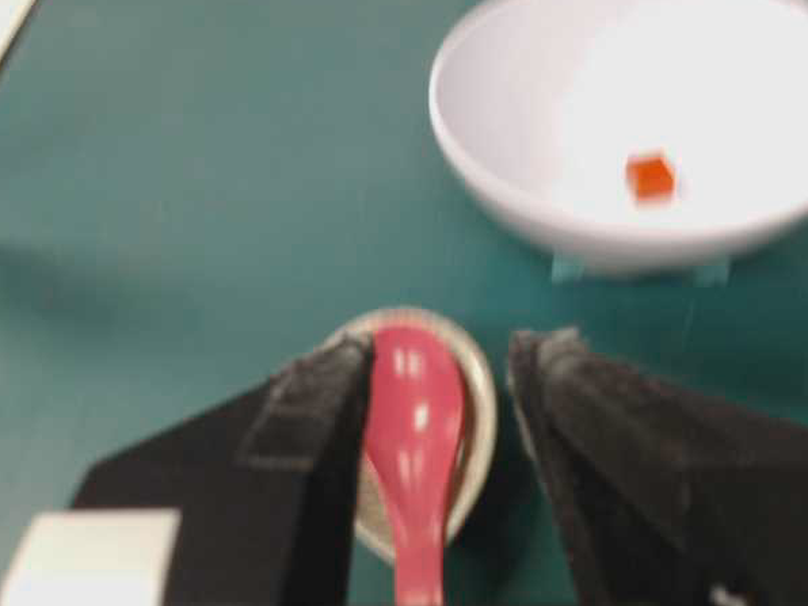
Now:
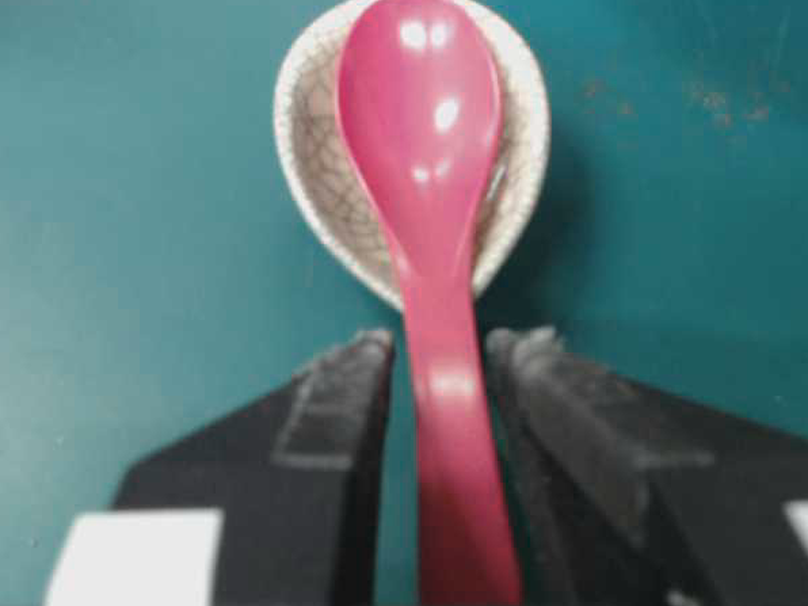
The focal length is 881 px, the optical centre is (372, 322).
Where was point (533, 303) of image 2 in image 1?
[494, 547]
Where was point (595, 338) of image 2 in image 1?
[540, 575]
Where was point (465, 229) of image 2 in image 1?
[435, 501]
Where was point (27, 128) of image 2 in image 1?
[127, 416]
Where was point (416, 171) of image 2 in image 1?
[403, 453]
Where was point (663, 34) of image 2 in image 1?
[596, 325]
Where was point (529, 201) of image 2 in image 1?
[480, 478]
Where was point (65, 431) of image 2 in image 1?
out of view
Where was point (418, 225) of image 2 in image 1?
[402, 497]
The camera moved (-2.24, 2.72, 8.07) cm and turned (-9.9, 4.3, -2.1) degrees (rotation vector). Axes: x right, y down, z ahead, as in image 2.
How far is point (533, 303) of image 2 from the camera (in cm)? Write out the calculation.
In image 1: (494, 547)
Lens distortion: small
With the camera's turn undone = (494, 547) rotated by (9.9, -4.3, 2.1) degrees = (419, 392)
Shift in x = 419 - 533 = -114 px
Pixels from centre = 419 - 372 = 47 px
Depth = (focal length * move right - pixels from centre * move ahead) / shift = (881 * (-2.24) - 47 * 8.07) / (-114) = (-1973.44 - 379.29) / (-114) = -2352.73 / (-114) = 20.6 cm
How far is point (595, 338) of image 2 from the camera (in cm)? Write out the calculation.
In image 1: (540, 575)
Lens distortion: small
With the camera's turn undone = (540, 575) rotated by (9.9, -4.3, 2.1) degrees = (462, 419)
Shift in x = 462 - 595 = -133 px
Pixels from centre = 462 - 372 = 90 px
Depth = (focal length * move right - pixels from centre * move ahead) / shift = (881 * (-2.24) - 90 * 8.07) / (-133) = (-1973.44 - 726.3) / (-133) = -2699.74 / (-133) = 20.3 cm
